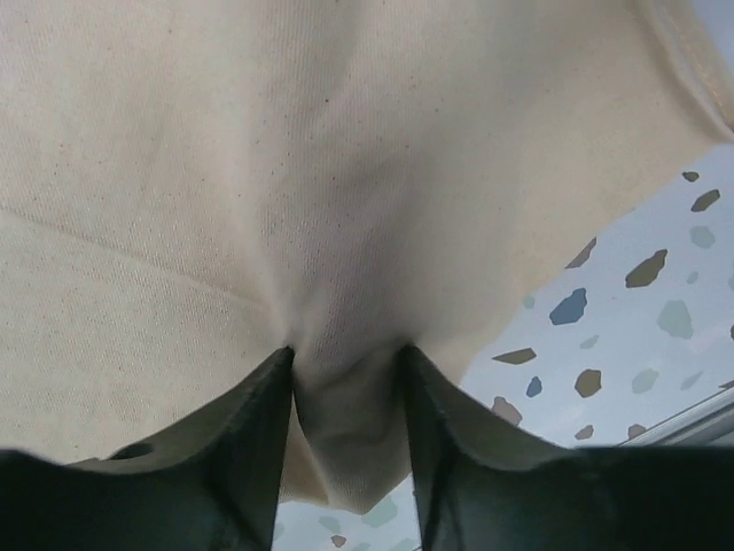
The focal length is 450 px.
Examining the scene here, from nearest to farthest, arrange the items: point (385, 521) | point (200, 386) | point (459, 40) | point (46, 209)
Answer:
point (459, 40) < point (46, 209) < point (200, 386) < point (385, 521)

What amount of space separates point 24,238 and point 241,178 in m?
0.084

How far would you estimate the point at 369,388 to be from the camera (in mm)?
153

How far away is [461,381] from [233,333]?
0.101 meters

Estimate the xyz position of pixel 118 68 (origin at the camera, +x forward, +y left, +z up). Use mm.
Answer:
(135, 78, 64)

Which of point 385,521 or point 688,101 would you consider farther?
point 385,521

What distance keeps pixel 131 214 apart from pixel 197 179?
0.089 feet

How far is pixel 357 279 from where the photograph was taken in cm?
14.9

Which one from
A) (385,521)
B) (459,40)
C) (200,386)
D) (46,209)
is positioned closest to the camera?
(459,40)

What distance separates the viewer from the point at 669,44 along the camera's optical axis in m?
0.135

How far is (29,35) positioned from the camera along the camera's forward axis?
130 millimetres

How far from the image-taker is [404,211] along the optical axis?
0.146 metres

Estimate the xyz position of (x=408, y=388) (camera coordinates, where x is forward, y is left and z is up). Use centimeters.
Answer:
(10.4, -0.8, -2.5)

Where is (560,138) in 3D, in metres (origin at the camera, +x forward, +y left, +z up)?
(0.148, -0.062, 0.047)

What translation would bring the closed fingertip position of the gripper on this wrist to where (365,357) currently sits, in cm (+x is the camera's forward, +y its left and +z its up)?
(0.5, -0.5, -0.2)

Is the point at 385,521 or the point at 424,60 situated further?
the point at 385,521

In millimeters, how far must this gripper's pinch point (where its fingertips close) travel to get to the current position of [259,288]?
40

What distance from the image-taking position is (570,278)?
177 mm

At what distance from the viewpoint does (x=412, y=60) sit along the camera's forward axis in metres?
0.129

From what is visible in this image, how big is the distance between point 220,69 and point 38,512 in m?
0.129

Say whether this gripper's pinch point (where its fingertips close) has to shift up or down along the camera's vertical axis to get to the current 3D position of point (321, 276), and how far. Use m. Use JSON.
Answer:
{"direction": "up", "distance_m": 0.025}

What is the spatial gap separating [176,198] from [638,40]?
155 millimetres

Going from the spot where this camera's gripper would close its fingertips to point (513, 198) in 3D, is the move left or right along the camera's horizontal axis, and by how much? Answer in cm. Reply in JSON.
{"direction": "right", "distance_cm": 5.6}

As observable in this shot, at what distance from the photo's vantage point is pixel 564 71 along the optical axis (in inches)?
5.42

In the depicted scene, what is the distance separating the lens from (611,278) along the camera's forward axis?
0.580 feet

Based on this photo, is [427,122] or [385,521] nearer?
[427,122]
